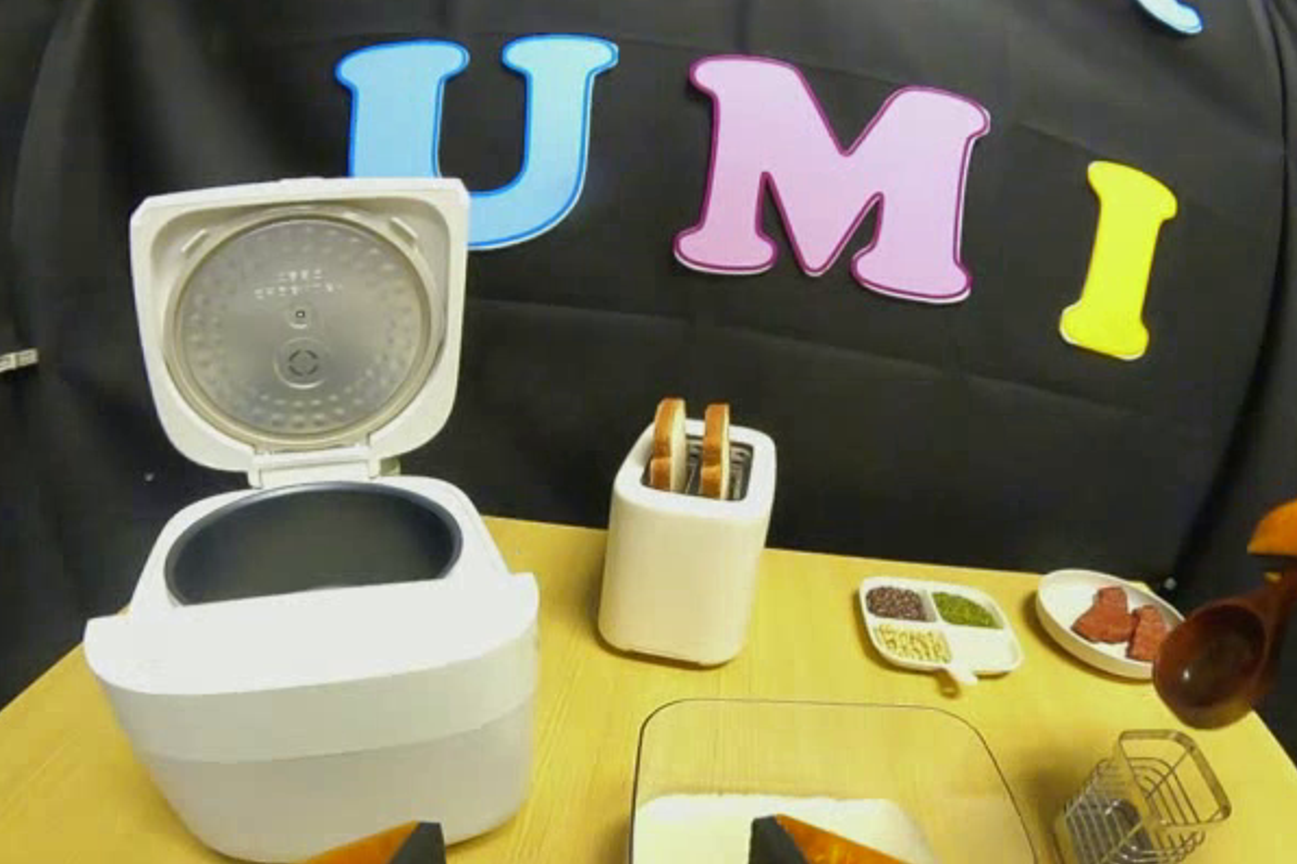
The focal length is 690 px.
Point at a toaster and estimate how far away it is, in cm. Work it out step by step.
Position in the image: (688, 547)
Opposite edges: (608, 528), (763, 552)
Span in pixels = sqrt((763 - 608)**2 + (552 - 528)**2) = 157 px
Real span ~ 11.9 cm
Distance from the camera = focal length * real span / span in pixels = 690 * 11.9 / 157 = 52.3 cm
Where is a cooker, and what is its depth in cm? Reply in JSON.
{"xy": [314, 677], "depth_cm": 26.4}
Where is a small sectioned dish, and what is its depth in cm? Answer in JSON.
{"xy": [936, 627], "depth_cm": 59.7}
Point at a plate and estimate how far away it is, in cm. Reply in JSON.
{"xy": [1065, 599], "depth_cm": 64.5}
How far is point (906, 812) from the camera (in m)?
0.377
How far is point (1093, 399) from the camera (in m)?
0.721
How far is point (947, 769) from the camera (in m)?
0.375
